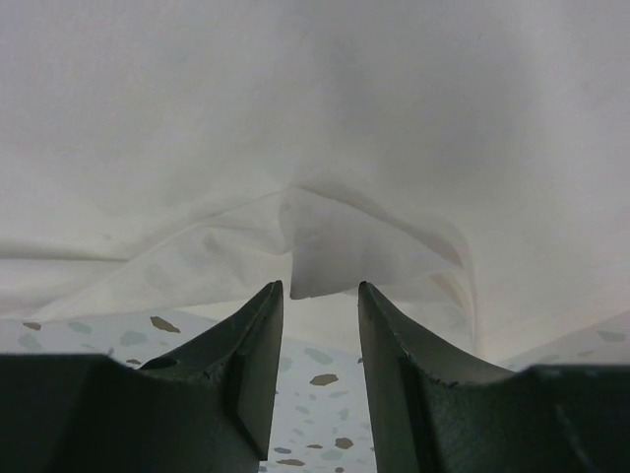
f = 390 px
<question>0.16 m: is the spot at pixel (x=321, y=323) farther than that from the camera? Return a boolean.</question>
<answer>True</answer>
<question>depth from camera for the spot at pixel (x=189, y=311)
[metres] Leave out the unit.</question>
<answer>0.223</answer>
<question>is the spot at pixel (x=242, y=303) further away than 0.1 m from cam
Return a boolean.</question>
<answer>True</answer>
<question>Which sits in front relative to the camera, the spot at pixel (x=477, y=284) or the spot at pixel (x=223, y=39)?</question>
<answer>spot at pixel (x=223, y=39)</answer>
